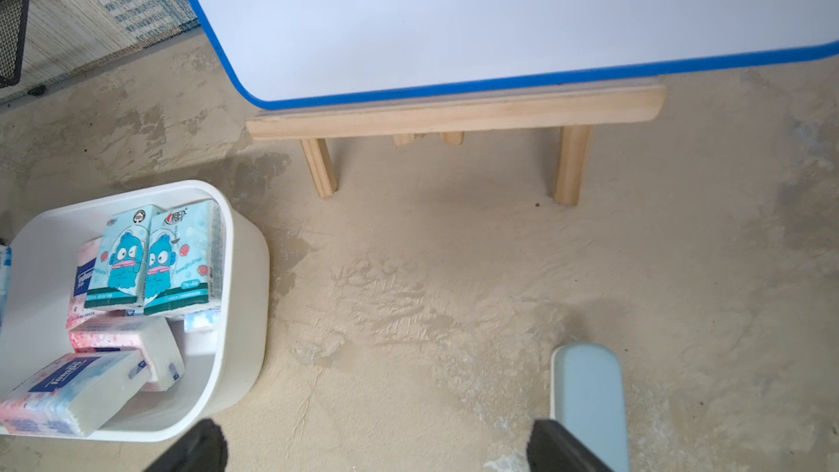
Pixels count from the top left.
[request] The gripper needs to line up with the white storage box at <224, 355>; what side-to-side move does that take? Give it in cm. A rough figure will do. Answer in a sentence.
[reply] Centering the tool tip on the white storage box at <224, 355> calls for a sideways translation of 10 centimeters to the left.
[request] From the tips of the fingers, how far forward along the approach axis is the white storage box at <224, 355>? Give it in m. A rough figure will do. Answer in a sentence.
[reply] Ignoring sideways offset, the white storage box at <224, 355> is ahead of the fingertips along the tool axis by 0.10 meters.
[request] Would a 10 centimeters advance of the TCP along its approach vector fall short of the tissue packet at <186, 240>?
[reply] Yes
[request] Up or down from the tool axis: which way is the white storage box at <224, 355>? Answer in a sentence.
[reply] To aim directly at the white storage box at <224, 355>, the end effector must shift, in its own frame, down.
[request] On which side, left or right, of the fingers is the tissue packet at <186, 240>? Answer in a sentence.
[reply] To line up with the tissue packet at <186, 240>, the gripper must shift left.
